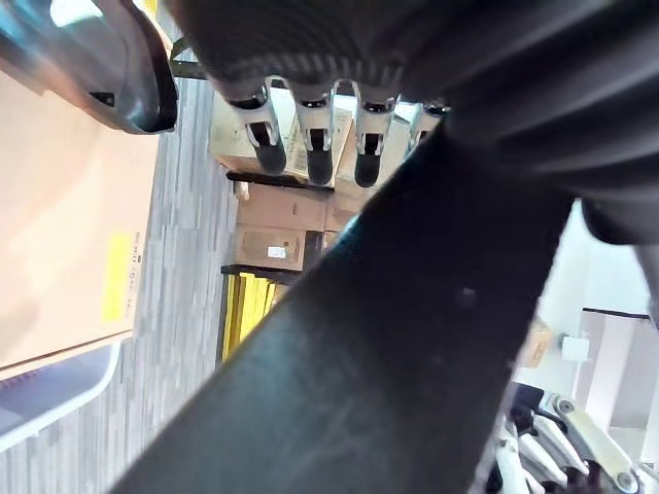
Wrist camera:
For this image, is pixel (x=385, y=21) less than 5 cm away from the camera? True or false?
False
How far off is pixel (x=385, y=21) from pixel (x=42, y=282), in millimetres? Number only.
367
